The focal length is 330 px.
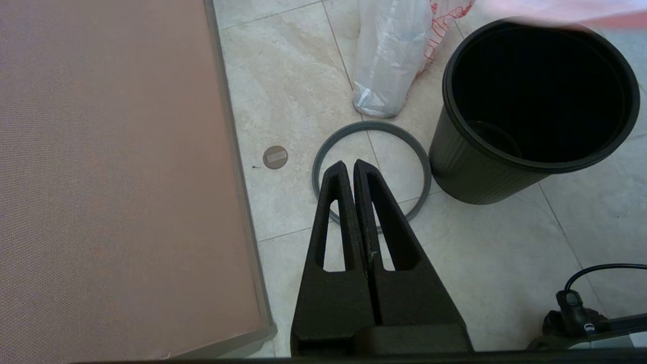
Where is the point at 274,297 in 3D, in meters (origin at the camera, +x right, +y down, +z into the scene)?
(-0.102, 0.229, 0.677)

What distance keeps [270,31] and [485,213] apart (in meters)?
0.779

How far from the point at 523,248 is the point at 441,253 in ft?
0.575

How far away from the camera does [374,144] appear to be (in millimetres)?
816

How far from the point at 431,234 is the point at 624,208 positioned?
428 mm

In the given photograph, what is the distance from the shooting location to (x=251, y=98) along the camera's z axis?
891 millimetres

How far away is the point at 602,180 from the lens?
0.746 meters

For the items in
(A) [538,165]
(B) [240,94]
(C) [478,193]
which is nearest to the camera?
(A) [538,165]

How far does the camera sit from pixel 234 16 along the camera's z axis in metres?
1.015

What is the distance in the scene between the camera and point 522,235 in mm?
711

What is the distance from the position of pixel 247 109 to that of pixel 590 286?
0.876 m

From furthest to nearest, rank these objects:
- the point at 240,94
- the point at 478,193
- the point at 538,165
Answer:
the point at 240,94
the point at 478,193
the point at 538,165

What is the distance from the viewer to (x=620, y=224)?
70.9 cm

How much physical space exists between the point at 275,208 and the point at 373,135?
0.993 ft

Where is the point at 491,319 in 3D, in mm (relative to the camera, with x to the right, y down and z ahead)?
(334, 268, 657)

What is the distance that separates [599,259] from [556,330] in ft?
0.877

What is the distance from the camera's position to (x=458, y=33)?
0.917m

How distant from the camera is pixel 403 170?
783 mm

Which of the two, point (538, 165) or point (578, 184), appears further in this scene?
point (578, 184)

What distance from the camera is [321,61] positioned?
925 millimetres

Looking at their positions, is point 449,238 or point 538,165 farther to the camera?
point 449,238

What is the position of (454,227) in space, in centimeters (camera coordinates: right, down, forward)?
(28.7, 9.1, 72.7)
